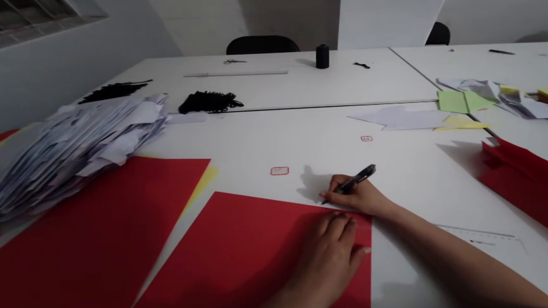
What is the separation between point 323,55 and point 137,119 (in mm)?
652

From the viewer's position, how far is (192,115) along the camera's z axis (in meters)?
0.624

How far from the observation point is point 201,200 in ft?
1.420

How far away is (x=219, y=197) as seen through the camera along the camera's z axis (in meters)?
0.434

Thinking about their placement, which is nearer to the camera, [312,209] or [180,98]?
[312,209]

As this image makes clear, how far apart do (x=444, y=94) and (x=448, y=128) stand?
7.89 inches

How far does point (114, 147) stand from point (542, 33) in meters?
3.289

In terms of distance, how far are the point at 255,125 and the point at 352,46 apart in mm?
790

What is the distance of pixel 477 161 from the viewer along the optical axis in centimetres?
36.2

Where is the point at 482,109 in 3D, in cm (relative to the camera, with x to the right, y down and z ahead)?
(60.8, -16.5, 45.6)

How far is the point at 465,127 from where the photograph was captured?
0.430 metres

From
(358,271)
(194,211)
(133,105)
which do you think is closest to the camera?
(358,271)

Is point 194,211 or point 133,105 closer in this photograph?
point 194,211

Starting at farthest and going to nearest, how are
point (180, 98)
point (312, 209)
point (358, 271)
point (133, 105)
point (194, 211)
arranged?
1. point (180, 98)
2. point (133, 105)
3. point (194, 211)
4. point (312, 209)
5. point (358, 271)

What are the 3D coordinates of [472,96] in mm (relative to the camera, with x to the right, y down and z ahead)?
(614, -229, 486)

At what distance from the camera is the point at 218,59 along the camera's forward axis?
3.102ft

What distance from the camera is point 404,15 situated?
2.207 feet

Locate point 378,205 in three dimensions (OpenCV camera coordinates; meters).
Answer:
(0.161, 0.106, 0.298)

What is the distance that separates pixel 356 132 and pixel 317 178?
7.82 inches

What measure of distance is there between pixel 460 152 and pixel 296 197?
397 millimetres

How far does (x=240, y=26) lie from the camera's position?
1433 millimetres

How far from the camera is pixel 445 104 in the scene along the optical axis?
49.0 centimetres
